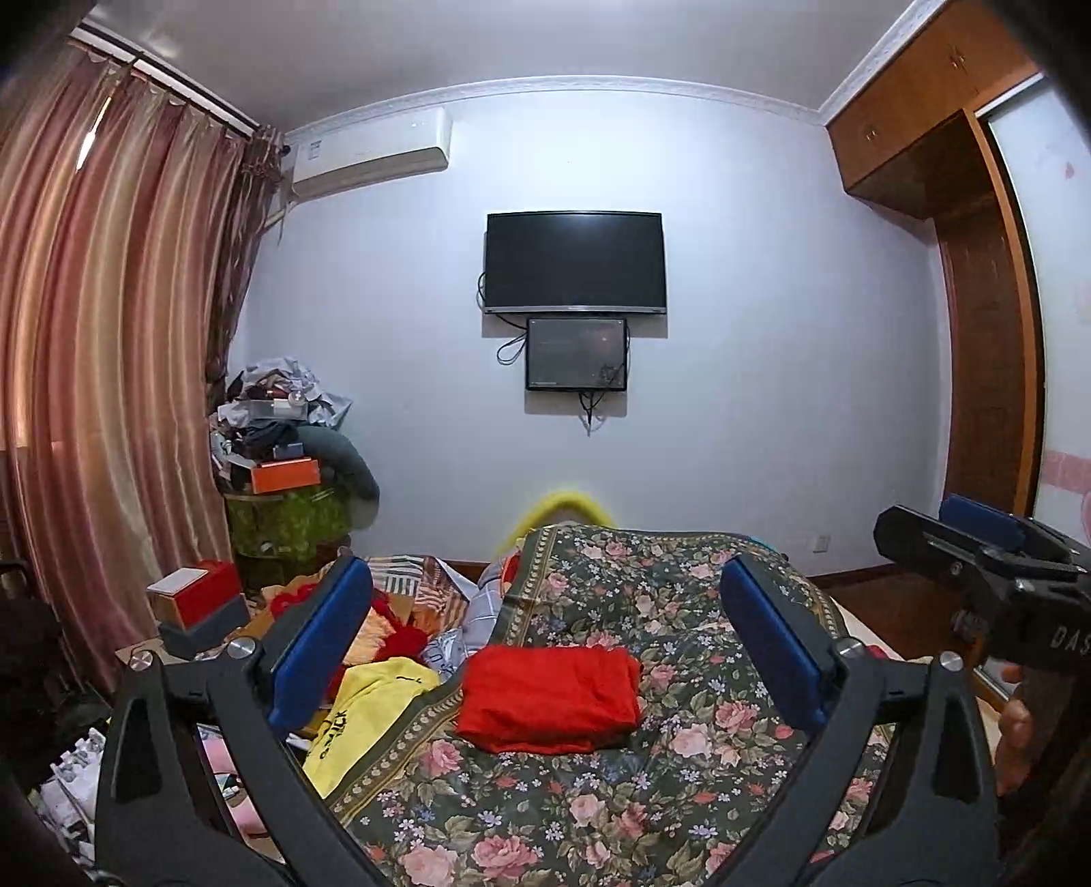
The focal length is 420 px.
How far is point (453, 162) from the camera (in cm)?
157.0
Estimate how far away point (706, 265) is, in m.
1.563
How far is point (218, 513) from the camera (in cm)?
128.9
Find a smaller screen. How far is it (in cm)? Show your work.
Location: (577, 353)
Edges: (526, 354), (626, 354)
Size in pixels = 626 − 526 = 100 px
Real size ≈ 38.4 cm
Depth = focal length × real size ÷ size in pixels = 420 × 38.4 ÷ 100 = 161.3 cm
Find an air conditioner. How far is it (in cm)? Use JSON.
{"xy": [372, 154], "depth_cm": 144.5}
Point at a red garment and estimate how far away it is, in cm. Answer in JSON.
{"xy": [549, 696], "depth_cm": 49.7}
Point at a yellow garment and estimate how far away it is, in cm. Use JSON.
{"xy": [369, 710], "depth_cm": 44.2}
